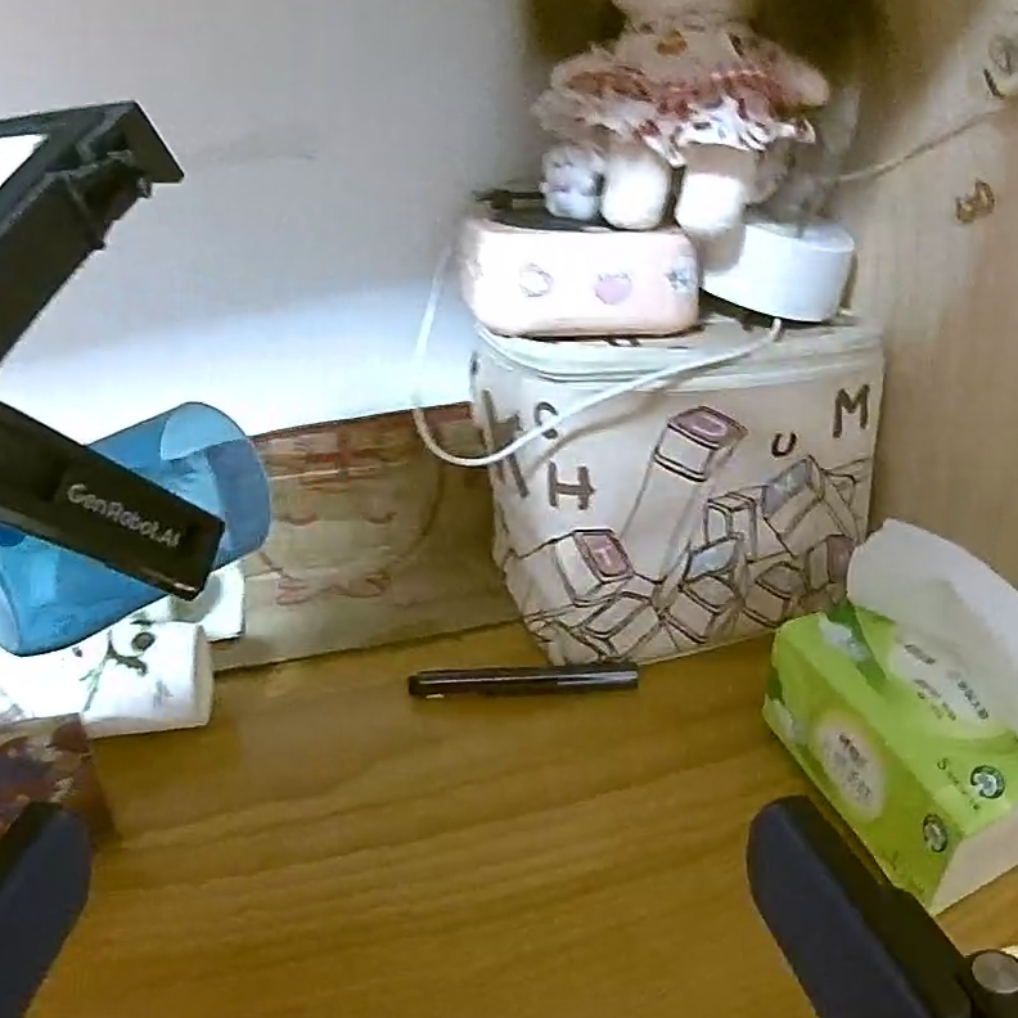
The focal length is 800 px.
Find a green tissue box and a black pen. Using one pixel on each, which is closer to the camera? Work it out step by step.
Green tissue box: at (884, 721), depth ~ 25.9 cm
Black pen: at (463, 680), depth ~ 39.5 cm
Compare the depths: 25.9 < 39.5
Closer to the camera: green tissue box
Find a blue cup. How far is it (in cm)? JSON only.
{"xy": [35, 593], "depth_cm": 22.0}
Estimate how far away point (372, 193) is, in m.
0.392
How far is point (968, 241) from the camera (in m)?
0.267
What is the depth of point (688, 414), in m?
0.328
